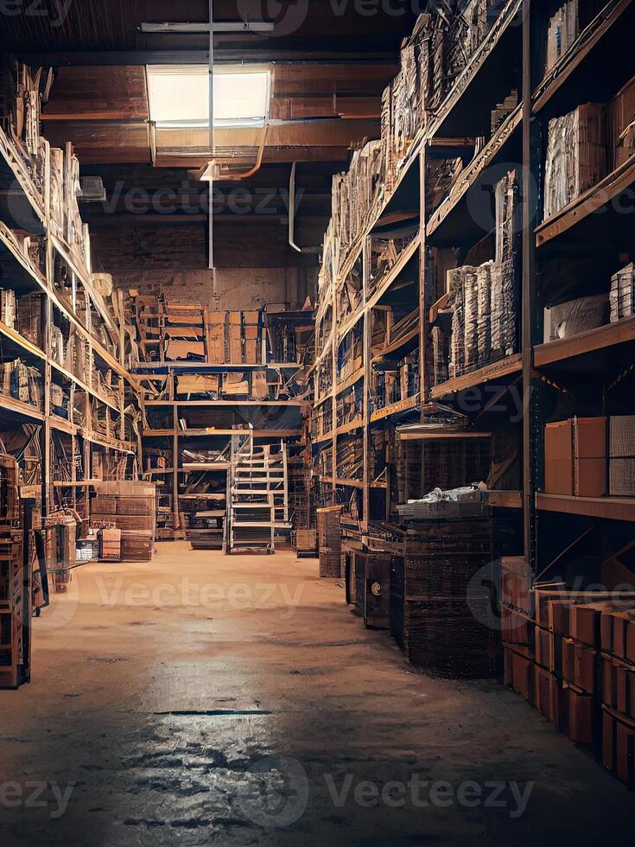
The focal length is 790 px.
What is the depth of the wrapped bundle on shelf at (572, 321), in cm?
419.1
